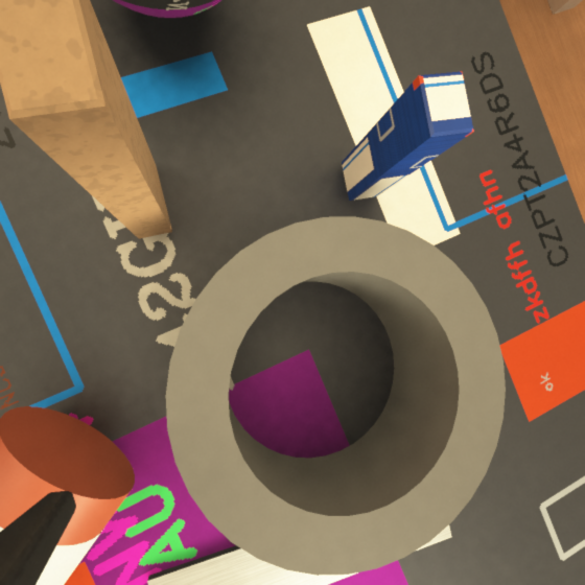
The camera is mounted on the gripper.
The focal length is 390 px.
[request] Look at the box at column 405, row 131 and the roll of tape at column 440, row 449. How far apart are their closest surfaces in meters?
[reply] 0.02 m
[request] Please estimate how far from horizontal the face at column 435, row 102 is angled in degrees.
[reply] 0°
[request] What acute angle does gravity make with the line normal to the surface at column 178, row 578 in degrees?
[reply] 0°
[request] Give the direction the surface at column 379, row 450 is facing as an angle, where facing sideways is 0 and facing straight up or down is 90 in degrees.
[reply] 0°
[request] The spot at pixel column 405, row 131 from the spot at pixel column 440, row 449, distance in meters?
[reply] 0.10 m
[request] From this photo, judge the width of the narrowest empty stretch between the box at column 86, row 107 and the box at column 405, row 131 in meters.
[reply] 0.08 m
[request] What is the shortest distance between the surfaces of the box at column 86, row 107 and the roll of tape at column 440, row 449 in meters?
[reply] 0.03 m
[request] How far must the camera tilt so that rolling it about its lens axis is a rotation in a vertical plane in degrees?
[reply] 78°
